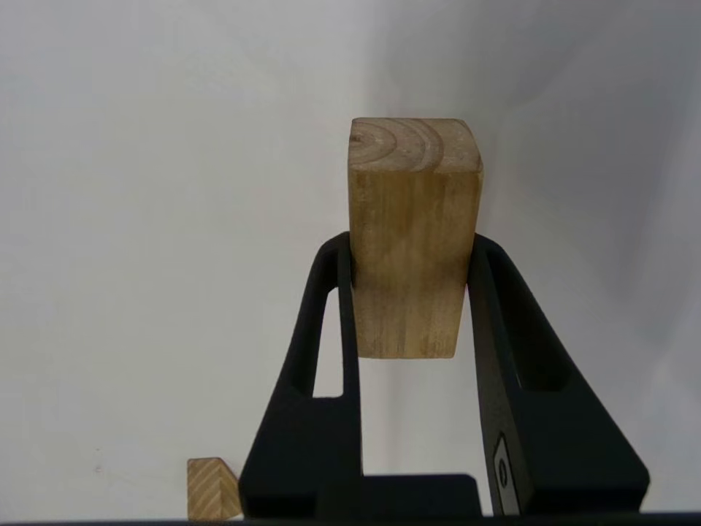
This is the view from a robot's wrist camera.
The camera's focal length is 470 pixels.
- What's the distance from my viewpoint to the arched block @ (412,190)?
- 10.1 centimetres.
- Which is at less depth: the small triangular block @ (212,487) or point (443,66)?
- Point (443,66).
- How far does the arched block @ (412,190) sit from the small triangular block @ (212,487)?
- 24.9 centimetres.
